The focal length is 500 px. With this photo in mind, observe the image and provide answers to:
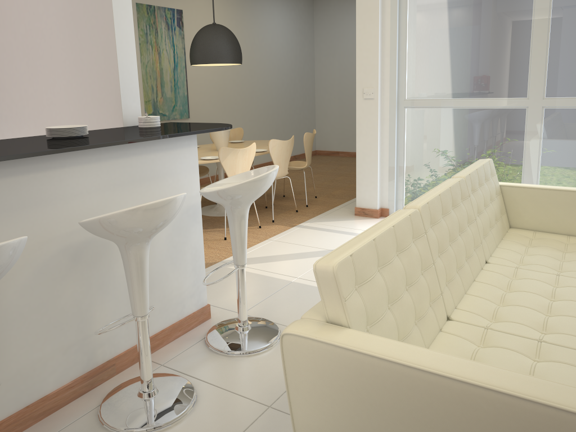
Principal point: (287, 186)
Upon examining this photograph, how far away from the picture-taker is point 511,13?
4530 millimetres

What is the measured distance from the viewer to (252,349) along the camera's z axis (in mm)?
2746

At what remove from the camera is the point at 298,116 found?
9832 mm

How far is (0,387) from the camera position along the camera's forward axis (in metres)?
2.08

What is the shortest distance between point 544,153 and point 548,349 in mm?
3176

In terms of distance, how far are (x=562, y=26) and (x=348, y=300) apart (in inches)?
157

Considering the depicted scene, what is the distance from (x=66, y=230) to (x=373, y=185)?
3.68m

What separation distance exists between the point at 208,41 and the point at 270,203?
6.91ft

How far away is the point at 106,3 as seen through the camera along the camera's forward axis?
314cm

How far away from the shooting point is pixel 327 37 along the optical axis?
9940mm

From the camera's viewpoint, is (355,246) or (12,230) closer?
(355,246)

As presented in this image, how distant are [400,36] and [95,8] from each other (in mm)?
3073

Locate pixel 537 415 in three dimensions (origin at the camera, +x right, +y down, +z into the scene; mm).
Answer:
(558, 513, 1114)

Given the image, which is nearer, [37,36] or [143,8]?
[37,36]

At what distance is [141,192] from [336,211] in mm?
3418

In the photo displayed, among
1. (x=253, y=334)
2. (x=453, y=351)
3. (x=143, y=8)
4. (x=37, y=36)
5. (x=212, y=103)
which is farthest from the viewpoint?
(x=212, y=103)

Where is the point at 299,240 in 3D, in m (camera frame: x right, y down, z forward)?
(0.11, 0.51, 4.74)

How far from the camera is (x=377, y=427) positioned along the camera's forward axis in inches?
53.1

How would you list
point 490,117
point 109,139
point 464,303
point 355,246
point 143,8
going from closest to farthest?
point 355,246 < point 464,303 < point 109,139 < point 490,117 < point 143,8

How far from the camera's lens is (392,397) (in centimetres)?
131

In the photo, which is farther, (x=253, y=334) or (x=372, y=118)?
(x=372, y=118)

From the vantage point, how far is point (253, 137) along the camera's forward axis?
865cm

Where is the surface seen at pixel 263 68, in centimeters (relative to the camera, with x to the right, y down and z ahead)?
(-43, -206, 872)
